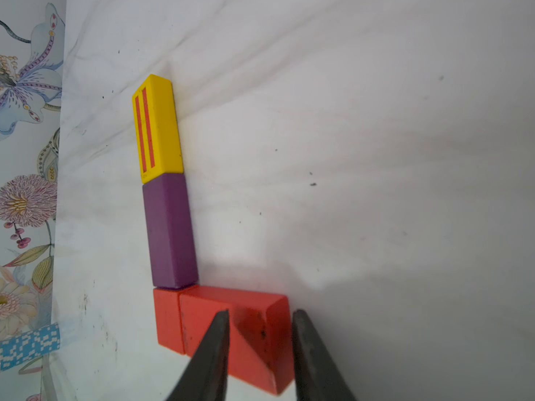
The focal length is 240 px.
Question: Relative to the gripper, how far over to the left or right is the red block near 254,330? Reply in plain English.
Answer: Maybe 0.2 cm to the left.

